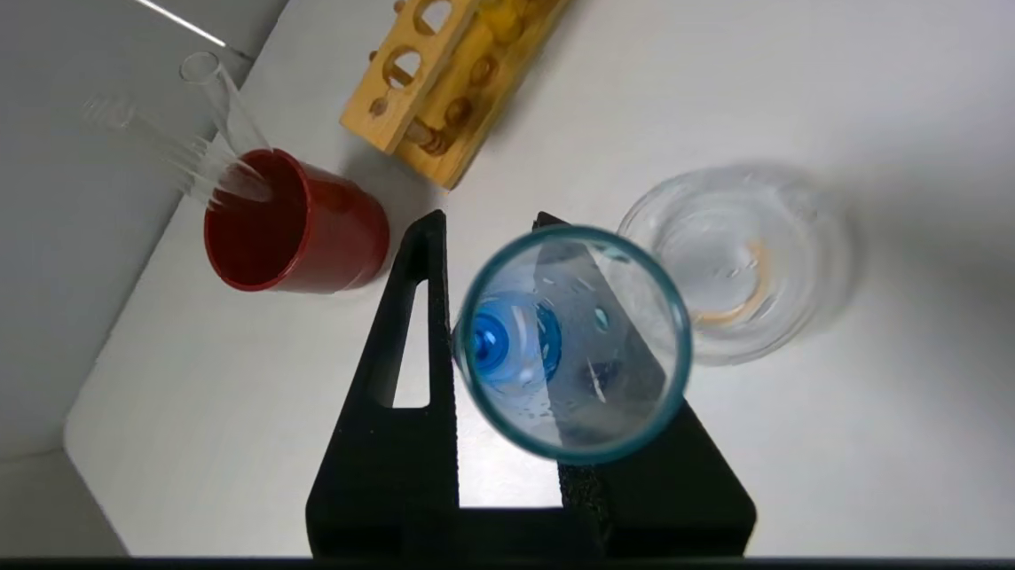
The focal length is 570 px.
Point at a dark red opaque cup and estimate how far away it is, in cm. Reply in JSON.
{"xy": [280, 239], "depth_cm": 36.6}
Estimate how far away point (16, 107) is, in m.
0.36
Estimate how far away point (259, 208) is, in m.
0.35
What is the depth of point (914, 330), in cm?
25.5
